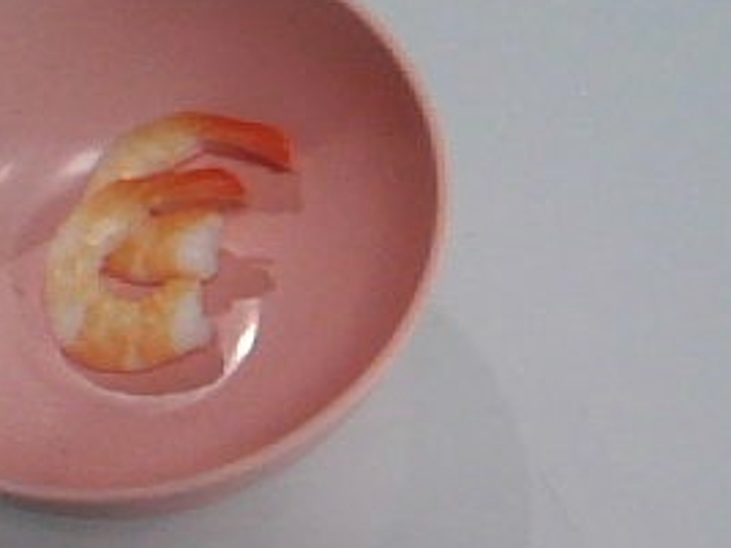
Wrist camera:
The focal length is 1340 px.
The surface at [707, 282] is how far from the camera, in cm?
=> 33.4 centimetres, roughly.
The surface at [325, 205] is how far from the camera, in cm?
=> 31.4 centimetres, roughly.
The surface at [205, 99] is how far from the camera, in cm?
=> 32.6 centimetres, roughly.
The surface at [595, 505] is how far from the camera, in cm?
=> 30.5 centimetres, roughly.
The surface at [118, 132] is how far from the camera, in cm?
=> 32.7 centimetres, roughly.
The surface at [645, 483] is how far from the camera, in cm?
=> 30.8 centimetres, roughly.
